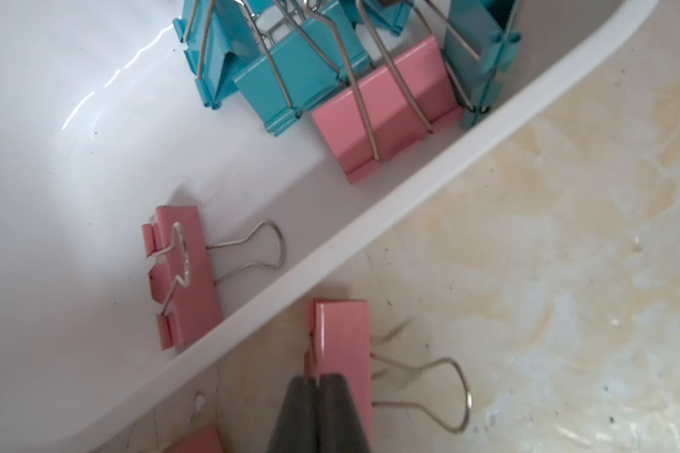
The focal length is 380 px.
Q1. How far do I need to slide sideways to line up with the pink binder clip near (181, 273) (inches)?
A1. 2.1 inches left

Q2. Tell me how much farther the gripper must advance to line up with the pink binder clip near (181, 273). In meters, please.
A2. 0.059 meters

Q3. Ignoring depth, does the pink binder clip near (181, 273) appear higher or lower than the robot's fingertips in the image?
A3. higher

